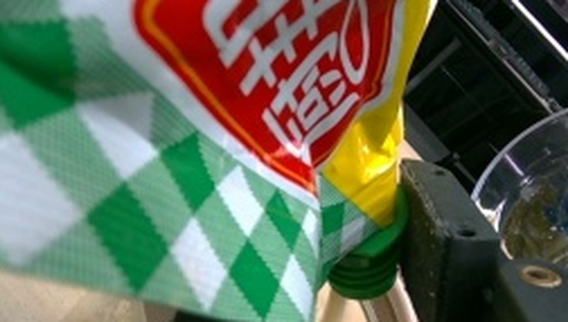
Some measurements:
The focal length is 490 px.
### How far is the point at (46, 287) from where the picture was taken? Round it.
About 7in from the camera.

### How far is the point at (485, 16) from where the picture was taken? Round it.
About 69in from the camera.

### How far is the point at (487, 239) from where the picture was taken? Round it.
About 3in from the camera.

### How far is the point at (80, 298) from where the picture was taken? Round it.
About 7in from the camera.

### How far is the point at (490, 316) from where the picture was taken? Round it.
About 3in from the camera.

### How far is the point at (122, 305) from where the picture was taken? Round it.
About 7in from the camera.

